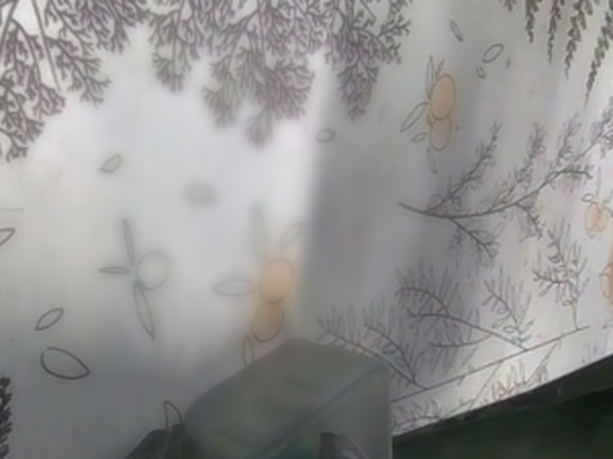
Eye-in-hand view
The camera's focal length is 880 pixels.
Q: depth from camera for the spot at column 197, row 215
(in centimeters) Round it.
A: 15 centimeters.
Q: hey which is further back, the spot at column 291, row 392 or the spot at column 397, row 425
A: The spot at column 397, row 425.
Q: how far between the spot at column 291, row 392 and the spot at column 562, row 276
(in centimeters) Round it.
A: 15 centimeters.
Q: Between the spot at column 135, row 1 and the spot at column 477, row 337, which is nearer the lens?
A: The spot at column 135, row 1.
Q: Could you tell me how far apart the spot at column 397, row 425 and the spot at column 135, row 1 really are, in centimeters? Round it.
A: 13 centimeters.
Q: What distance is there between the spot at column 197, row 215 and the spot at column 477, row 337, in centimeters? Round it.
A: 12 centimeters.
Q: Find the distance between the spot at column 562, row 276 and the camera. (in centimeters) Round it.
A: 27 centimeters.
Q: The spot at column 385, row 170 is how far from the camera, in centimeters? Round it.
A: 19 centimeters.
